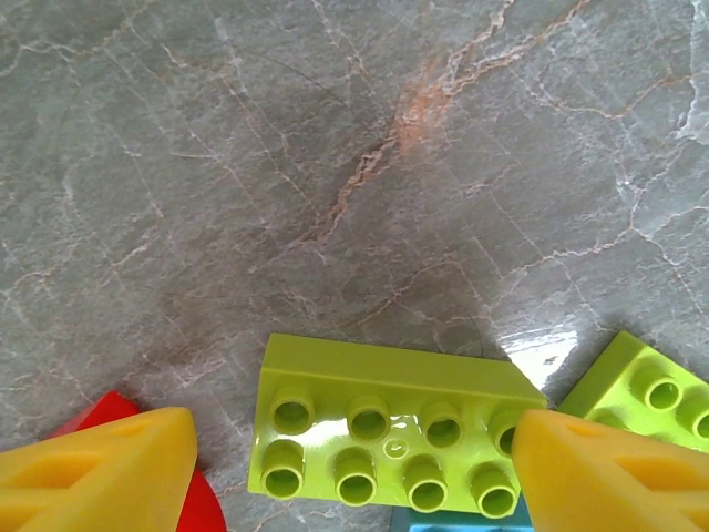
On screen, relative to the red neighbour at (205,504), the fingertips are higher.
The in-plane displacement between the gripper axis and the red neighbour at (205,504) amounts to 3.7 centimeters left and 2.9 centimeters down.
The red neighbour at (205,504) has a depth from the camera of 10.9 centimeters.
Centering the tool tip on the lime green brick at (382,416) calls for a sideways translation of 0.6 centimeters right.
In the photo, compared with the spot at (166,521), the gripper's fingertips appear higher.
